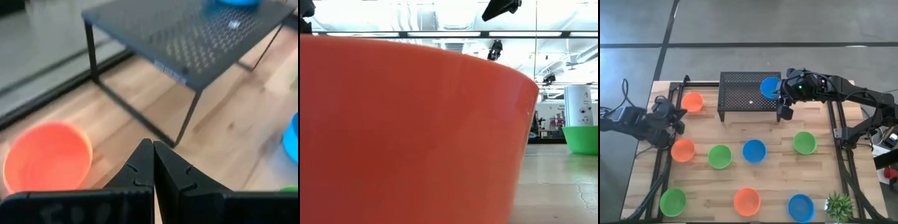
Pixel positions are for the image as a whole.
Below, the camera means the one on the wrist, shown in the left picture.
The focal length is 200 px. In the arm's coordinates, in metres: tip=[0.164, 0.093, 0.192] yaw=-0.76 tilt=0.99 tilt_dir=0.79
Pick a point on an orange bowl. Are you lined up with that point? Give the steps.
Orange bowl: at (48, 155)
Spot straight below the gripper: (141, 217)
Gap right in the picture ≈ -0.148 m
Gap up in the picture ≈ 0.089 m
Picture right, in the arm's axes = (cos(yaw), sin(yaw)) = (cos(-0.76), sin(-0.76)) = (0.725, -0.689)
Picture up, in the arm's axes = (-sin(yaw), cos(yaw)) = (0.689, 0.725)
Move = gap right * picture right + gap up * picture up = -0.148 * (0.725, -0.689) + 0.089 * (0.689, 0.725) = (-0.046, 0.166) m
Goal = tip + move = (0.164, 0.093) + (-0.046, 0.166) = (0.118, 0.259) m
Distance to move = sqrt((-0.046)^2 + 0.166^2) = 0.172 m
Lined up (within 0.02 m)? 0.172 >= 0.02, so no
